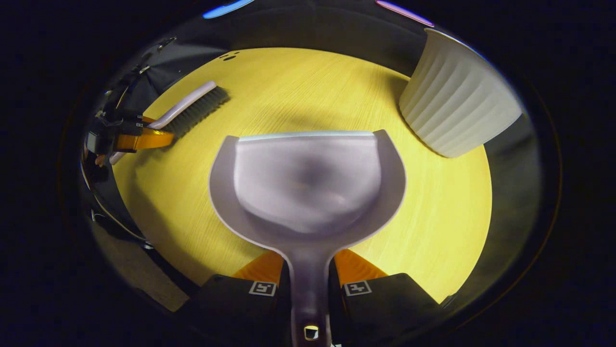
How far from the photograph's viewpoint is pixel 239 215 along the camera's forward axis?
15.2cm

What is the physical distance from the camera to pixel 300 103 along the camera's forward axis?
0.238 metres

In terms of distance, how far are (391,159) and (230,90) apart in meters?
0.358

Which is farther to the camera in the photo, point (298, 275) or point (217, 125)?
point (217, 125)

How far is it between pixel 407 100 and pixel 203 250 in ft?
1.356

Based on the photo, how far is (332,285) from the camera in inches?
2.86

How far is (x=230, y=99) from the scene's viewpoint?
25.2cm

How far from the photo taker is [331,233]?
0.157 meters

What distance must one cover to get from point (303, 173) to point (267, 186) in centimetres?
4.7

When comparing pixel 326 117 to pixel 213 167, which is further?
pixel 326 117

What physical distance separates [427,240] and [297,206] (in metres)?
0.192

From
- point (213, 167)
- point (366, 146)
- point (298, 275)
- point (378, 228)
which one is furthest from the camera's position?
point (366, 146)

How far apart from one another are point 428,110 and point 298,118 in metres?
0.205

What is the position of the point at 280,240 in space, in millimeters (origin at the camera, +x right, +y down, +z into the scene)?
(-29, 73, 144)

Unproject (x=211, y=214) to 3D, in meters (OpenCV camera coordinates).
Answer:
(-0.131, 0.056, 0.170)

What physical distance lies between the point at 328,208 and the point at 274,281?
109 millimetres

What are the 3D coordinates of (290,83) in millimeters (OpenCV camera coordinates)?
(-39, -224, 265)

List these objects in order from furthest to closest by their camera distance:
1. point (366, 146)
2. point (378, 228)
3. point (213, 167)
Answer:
1. point (366, 146)
2. point (213, 167)
3. point (378, 228)

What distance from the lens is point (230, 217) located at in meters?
0.135

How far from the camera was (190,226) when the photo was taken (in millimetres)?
162

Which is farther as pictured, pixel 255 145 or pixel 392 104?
pixel 392 104

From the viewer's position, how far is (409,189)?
181 millimetres

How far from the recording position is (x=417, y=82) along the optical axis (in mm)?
149
